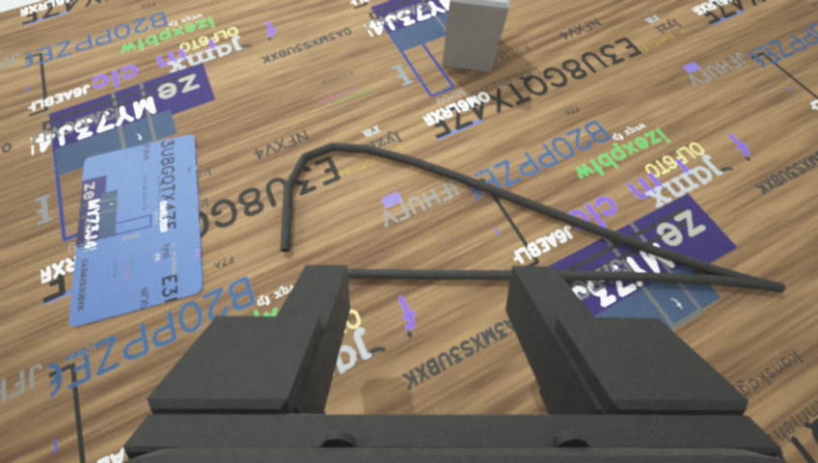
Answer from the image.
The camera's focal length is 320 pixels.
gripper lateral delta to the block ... 27mm right
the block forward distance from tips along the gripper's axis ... 100mm
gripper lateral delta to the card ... 131mm left
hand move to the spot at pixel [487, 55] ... 36mm right, 74mm up, 107mm forward
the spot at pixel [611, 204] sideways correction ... 90mm right
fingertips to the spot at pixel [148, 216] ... 139mm
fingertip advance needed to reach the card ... 48mm
